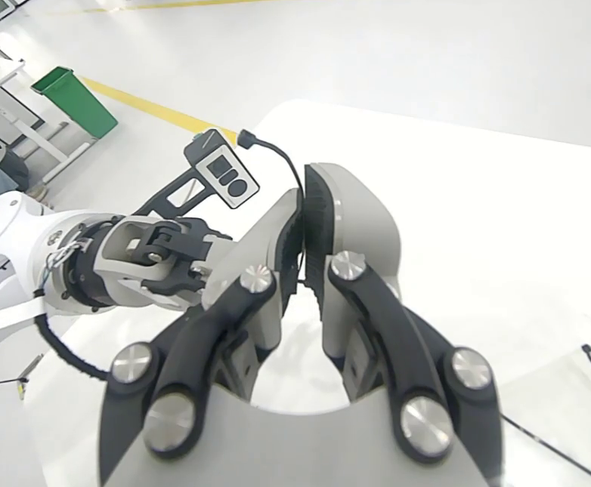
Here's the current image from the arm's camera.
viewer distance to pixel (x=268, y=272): 9.0 cm
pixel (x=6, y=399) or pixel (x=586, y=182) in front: pixel (x=586, y=182)
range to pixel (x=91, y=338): 48.1 cm
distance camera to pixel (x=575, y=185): 32.6 cm
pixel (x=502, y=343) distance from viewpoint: 29.5 cm
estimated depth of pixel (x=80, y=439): 41.3 cm
